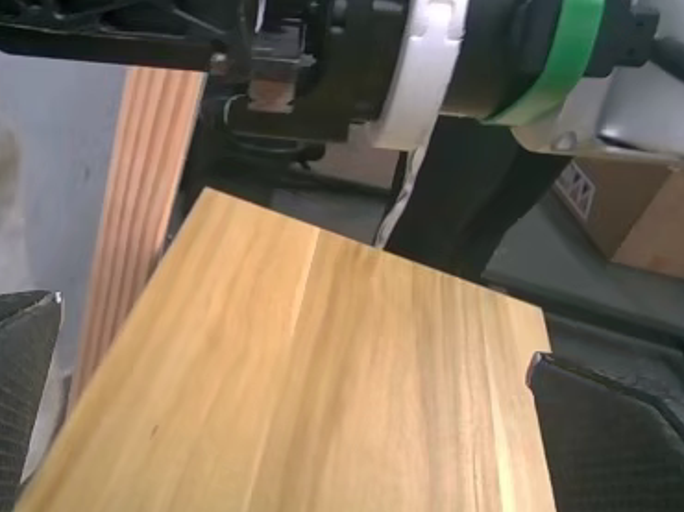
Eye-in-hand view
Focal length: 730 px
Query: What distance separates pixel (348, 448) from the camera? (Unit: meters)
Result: In camera coordinates, pixel (348, 448) has a depth of 0.392 m.
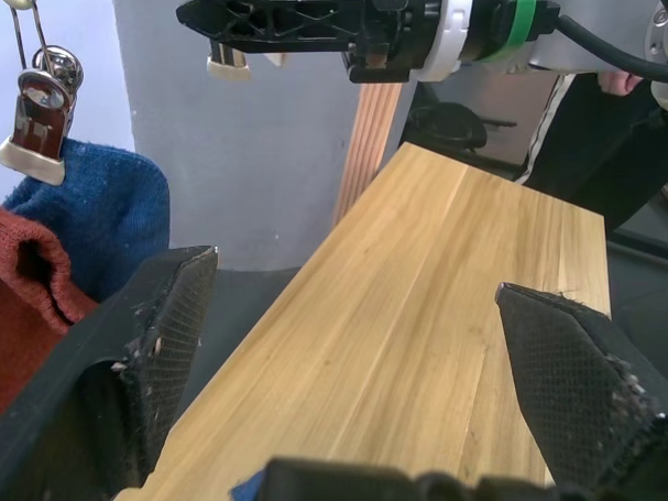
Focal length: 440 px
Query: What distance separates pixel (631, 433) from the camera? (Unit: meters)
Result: In camera coordinates, pixel (631, 433) has a depth of 0.063 m.
